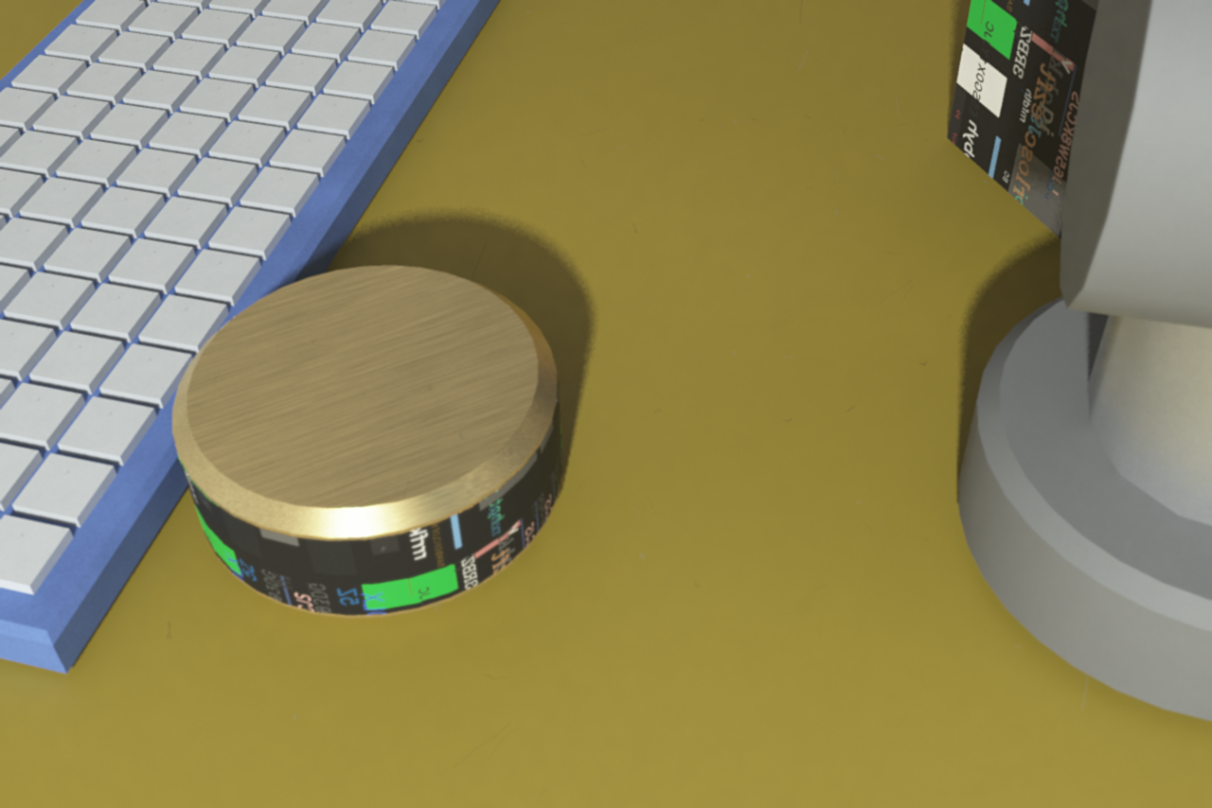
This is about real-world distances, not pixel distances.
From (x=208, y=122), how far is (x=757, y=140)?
0.536 feet

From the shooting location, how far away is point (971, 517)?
31.3 cm

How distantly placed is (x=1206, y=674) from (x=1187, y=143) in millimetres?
113

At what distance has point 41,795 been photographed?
282 mm

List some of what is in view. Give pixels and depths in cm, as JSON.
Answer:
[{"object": "can", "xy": [371, 440], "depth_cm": 30.0}]

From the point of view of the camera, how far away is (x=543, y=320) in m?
0.38

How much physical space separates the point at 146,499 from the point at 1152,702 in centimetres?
21.9

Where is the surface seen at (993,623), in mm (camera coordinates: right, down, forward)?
(83, 47, 307)

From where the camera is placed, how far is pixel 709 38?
478 millimetres

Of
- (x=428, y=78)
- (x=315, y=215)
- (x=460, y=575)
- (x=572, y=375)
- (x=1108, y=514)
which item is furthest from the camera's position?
(x=428, y=78)

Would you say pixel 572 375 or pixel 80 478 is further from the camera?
pixel 572 375

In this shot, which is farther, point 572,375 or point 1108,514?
point 572,375

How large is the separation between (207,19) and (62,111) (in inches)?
2.41

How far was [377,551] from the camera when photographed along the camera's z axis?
0.29 m

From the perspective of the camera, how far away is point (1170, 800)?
0.906 ft

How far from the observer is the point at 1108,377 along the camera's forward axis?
28.7 centimetres

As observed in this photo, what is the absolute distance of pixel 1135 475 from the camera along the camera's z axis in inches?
11.24

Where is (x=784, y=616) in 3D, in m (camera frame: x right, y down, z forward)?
(0.039, 0.046, 0.309)
